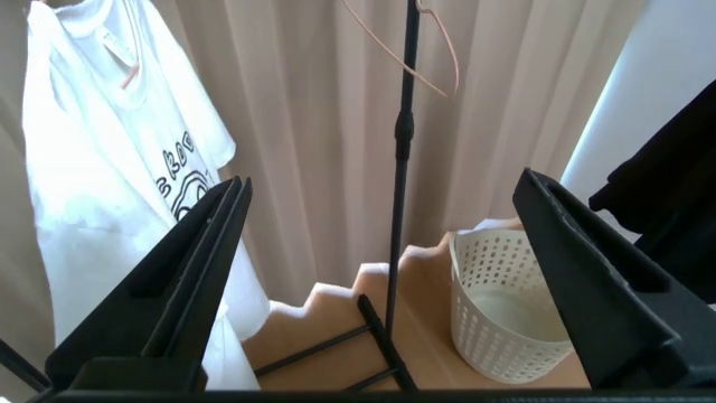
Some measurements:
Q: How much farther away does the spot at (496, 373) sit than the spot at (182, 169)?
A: approx. 49.8 centimeters
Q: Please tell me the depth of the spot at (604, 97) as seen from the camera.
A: approx. 129.1 centimeters
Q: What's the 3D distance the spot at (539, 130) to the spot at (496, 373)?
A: approx. 82.3 centimeters
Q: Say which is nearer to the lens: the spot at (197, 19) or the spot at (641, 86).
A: the spot at (197, 19)
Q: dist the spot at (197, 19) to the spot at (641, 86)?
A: approx. 131.9 centimeters
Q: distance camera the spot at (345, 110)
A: approx. 93.4 centimeters
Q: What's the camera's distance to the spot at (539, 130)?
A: approx. 129.1 centimeters
